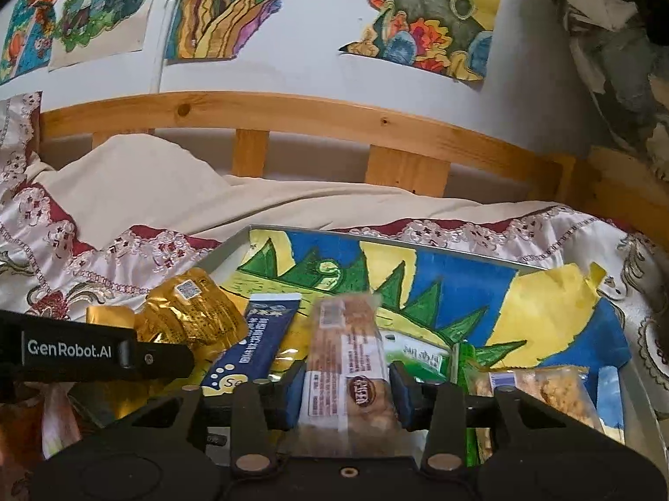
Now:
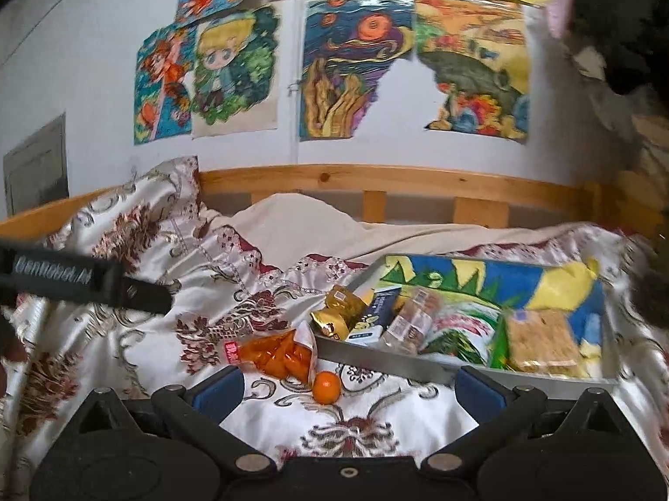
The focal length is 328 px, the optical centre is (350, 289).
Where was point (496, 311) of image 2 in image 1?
[439, 352]
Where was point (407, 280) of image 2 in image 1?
[281, 274]
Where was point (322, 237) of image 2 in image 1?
[165, 198]
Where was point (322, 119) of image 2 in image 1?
[199, 34]
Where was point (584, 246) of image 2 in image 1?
[568, 239]
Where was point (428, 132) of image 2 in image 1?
[344, 56]
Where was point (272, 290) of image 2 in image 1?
[66, 291]
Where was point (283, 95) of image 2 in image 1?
[158, 6]
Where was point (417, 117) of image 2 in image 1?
[333, 36]
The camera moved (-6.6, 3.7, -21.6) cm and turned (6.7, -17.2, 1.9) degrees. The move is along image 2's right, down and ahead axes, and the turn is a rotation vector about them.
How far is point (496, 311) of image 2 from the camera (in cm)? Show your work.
Match in image 1: (439, 352)
Lens distortion: too large to triangulate
Depth by eye ≈ 41.2 cm
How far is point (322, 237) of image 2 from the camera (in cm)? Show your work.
Match in image 1: (165, 198)
Lens distortion: too large to triangulate
Depth by eye ≈ 62.2 cm
